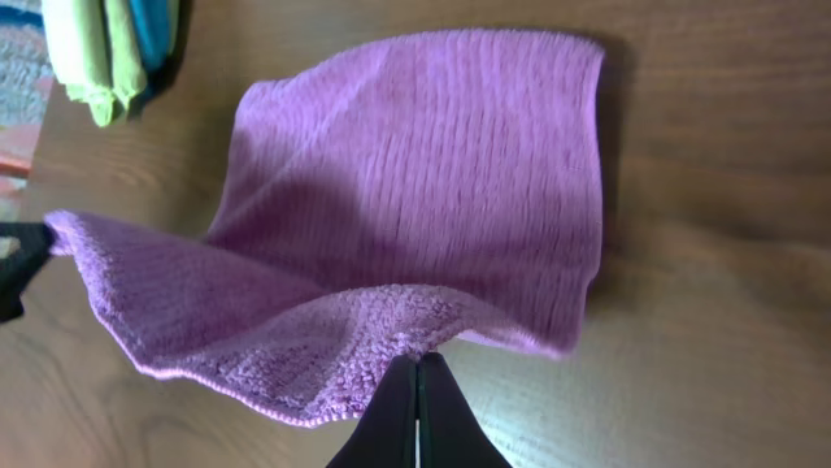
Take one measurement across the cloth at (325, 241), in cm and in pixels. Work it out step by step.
True span ≈ 24.2 cm
Opposite edges: (93, 310), (598, 160)
Span in pixels = √((598 - 93)² + (310 - 160)²) = 527 px
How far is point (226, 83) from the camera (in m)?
0.38
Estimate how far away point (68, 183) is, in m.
0.59
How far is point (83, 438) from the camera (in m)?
0.43
